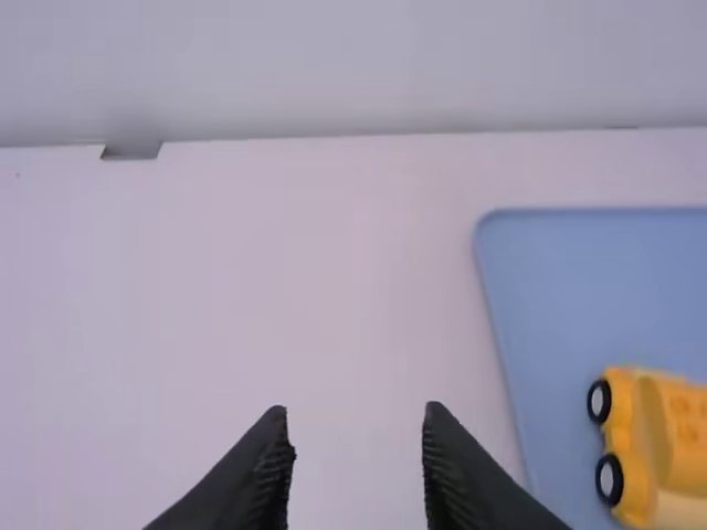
Would you say the yellow car at (635, 424) sits under 20 in away from the camera?
yes

Would you say the spot at pixel (186, 501) sits under 4 in away from the camera?
yes

Would you say the spot at pixel (109, 168) sits under 30 in away from the camera?
yes

Would you say the spot at pixel (430, 66) sits under 40 in away from the camera?
yes

Would you say the spot at pixel (127, 180) sits under 40 in away from the camera?
yes

Would you say the spot at pixel (170, 422) sits under 4.8 in away from the camera?
no

How far does the spot at pixel (529, 60) lie from the point of view of this shot? Answer in inches. Round it. Leave out the unit.
18

From where this photo was taken, how far away is the spot at pixel (21, 493)? Answer in inches. Round it. Leave out the unit.
11

